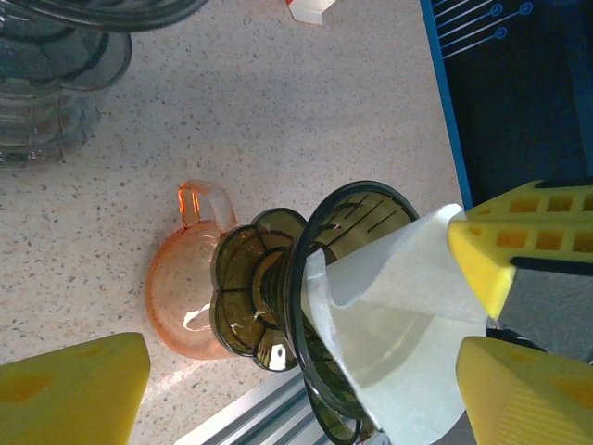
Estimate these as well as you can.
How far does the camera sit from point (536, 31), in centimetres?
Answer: 54.9 cm.
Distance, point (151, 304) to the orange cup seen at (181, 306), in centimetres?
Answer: 2.3 cm.
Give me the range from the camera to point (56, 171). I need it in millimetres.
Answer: 225 mm.
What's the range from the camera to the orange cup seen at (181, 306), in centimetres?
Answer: 26.8 cm.
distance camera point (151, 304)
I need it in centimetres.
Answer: 25.1 cm.
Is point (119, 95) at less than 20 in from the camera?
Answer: Yep.
